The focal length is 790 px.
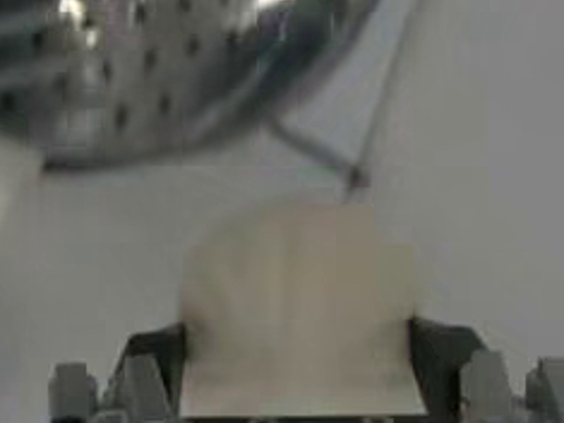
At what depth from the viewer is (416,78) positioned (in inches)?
25.65

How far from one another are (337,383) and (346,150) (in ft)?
1.363

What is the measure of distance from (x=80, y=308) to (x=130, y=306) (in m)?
0.035

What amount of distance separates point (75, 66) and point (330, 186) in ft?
0.964

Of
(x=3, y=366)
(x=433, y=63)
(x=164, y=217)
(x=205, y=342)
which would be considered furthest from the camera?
(x=433, y=63)

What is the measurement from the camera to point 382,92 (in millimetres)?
651

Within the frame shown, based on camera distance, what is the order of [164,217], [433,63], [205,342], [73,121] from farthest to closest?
[433,63] → [164,217] → [73,121] → [205,342]

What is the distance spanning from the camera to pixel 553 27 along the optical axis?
556 mm

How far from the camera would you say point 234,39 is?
40.8cm

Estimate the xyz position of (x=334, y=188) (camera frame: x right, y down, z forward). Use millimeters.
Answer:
(41, -18, 623)

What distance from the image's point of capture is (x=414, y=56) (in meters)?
0.661

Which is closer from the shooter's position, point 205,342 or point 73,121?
point 205,342

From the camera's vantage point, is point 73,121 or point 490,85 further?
point 490,85

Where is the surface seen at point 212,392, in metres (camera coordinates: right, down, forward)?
(-0.020, 0.051, 0.225)

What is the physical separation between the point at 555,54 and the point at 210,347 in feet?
1.326

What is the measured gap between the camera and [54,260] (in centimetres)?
50.4

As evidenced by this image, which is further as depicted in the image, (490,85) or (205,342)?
(490,85)

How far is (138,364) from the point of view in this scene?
0.635ft

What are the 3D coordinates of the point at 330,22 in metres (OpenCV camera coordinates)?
(0.024, -0.094, 0.391)

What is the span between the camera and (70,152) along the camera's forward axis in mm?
312

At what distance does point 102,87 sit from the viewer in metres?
0.372

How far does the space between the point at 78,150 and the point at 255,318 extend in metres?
0.123

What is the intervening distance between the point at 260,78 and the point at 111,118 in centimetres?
8.0
